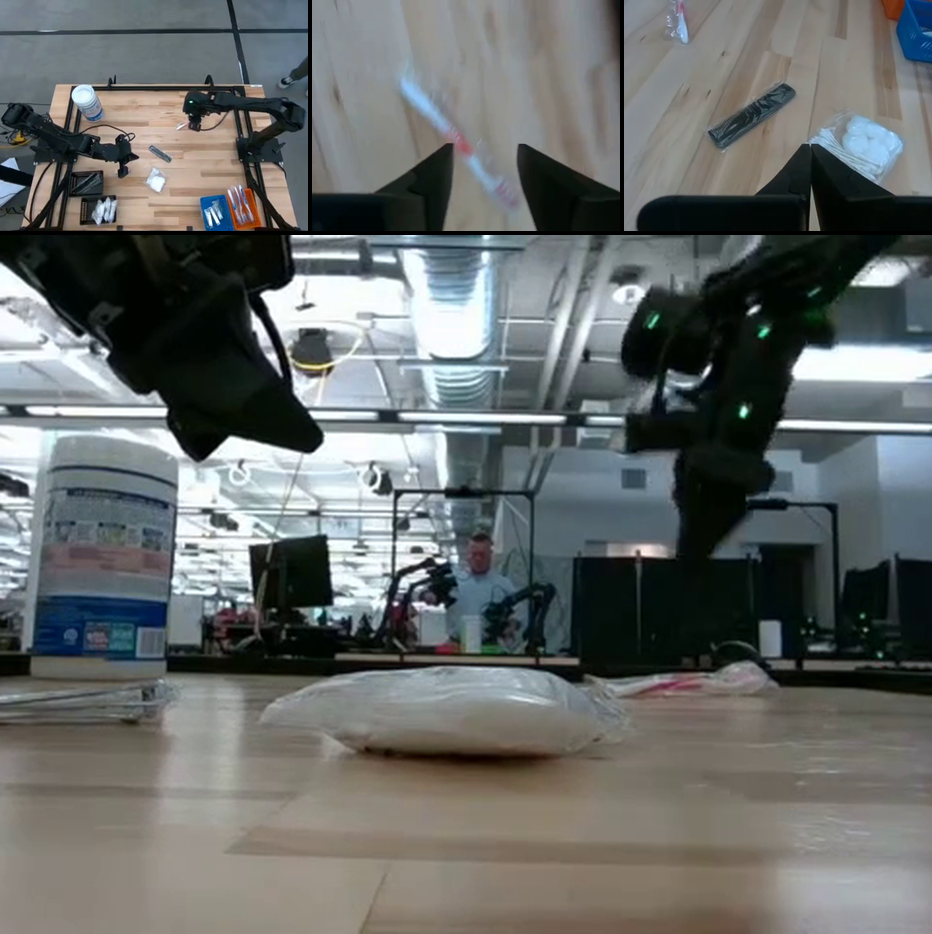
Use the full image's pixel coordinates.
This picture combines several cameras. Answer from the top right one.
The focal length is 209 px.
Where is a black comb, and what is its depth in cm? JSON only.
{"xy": [752, 115], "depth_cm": 26.3}
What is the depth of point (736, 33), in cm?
34.4
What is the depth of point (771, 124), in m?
0.264
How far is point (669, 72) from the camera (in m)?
0.281
